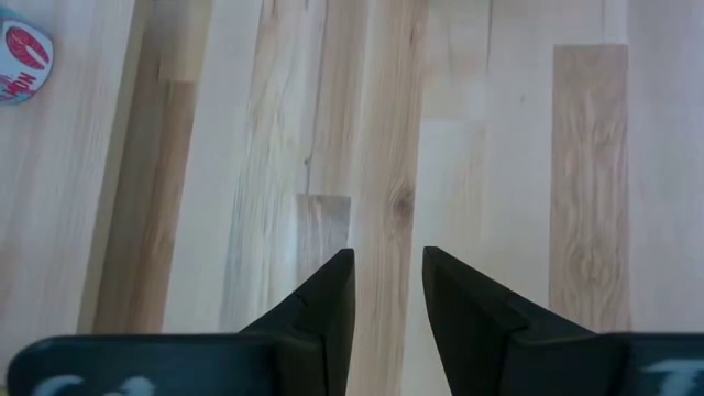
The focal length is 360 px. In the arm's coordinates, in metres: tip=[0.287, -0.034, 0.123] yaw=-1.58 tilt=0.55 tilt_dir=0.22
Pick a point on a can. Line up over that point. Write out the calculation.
Can: pixel (25, 42)
Where the gripper would land: (399, 265)
Offset right in the picture ≈ -0.242 m
Offset up in the picture ≈ 0.146 m
Picture right, in the arm's axes = (cos(yaw), sin(yaw)) = (cos(-1.58), sin(-1.58)) = (-0.009, -1.000)
Picture up, in the arm's axes = (-sin(yaw), cos(yaw)) = (1.000, -0.009)
Move = offset right * picture right + offset up * picture up = -0.242 * (-0.009, -1.000) + 0.146 * (1.000, -0.009) = (0.148, 0.241) m
Target = tip + move = (0.287, -0.034) + (0.148, 0.241) = (0.435, 0.207) m
Distance to move = sqrt(0.148^2 + 0.241^2) = 0.283 m
Lined up already (within 0.02 m)? 0.283 >= 0.02, so no
